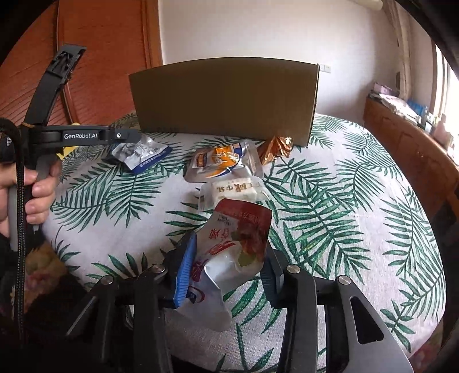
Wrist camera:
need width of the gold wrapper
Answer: 0.023 m
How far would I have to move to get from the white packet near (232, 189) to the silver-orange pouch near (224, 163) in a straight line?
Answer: 0.047 m
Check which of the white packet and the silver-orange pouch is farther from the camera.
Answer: the silver-orange pouch
